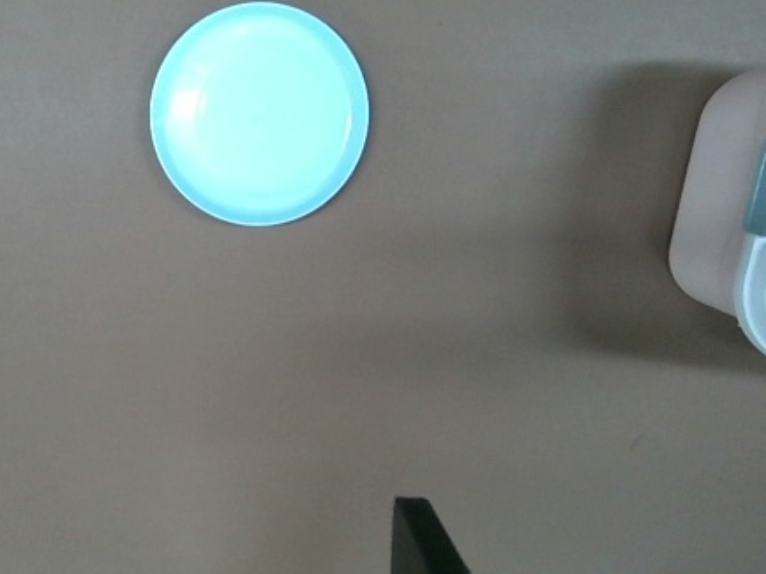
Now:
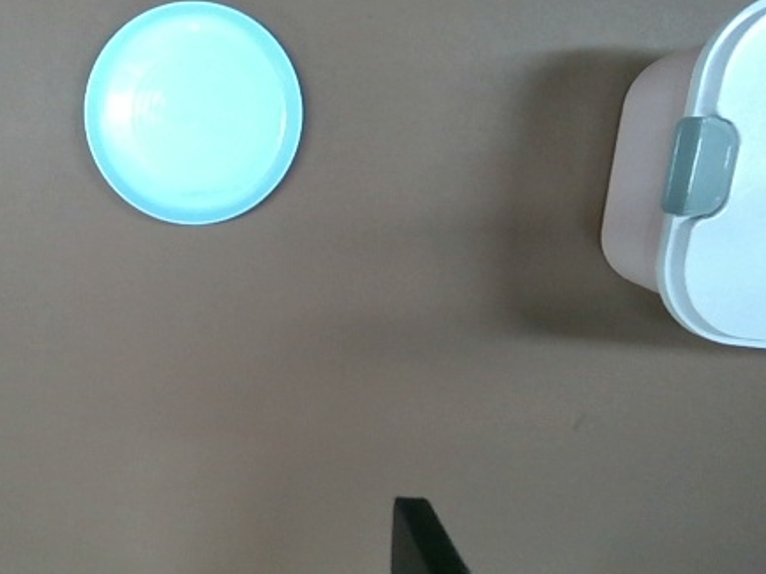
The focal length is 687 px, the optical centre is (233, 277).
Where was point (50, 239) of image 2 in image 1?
[109, 234]
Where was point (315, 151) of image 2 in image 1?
[378, 156]
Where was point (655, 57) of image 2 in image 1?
[736, 72]
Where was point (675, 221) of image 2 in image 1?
[757, 242]
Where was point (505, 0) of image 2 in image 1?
[581, 10]
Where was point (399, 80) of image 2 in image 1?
[468, 87]
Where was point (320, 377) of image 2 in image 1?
[372, 383]
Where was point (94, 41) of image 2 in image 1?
[162, 39]
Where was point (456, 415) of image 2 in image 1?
[509, 429]
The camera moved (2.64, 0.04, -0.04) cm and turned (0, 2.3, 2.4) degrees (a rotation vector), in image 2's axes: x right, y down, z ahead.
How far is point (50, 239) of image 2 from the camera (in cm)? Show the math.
In image 1: (109, 234)
Lens distortion: small
Corrected for the turn = (109, 234) rotated by (0, -2.3, -2.4) degrees = (79, 240)
Disparity in x = 79 - 50 = 29 px
Pixels from centre = 79 - 233 = -154 px
Depth = (focal length * move right - pixels from centre * move ahead) / disparity = (687 * 2.64 - (-154) * (-0.04)) / 29 = (1813.68 - 6.16) / 29 = 1807.52 / 29 = 62.3 cm
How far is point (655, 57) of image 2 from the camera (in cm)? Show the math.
In image 1: (736, 72)
Lens distortion: small
Corrected for the turn = (736, 72) rotated by (0, -2.3, -2.4) degrees = (686, 58)
Disparity in x = 686 - 655 = 31 px
Pixels from centre = 686 - 233 = 453 px
Depth = (focal length * move right - pixels from centre * move ahead) / disparity = (687 * 2.64 - 453 * (-0.04)) / 31 = (1813.68 - (-18.12)) / 31 = 1831.8 / 31 = 59.1 cm
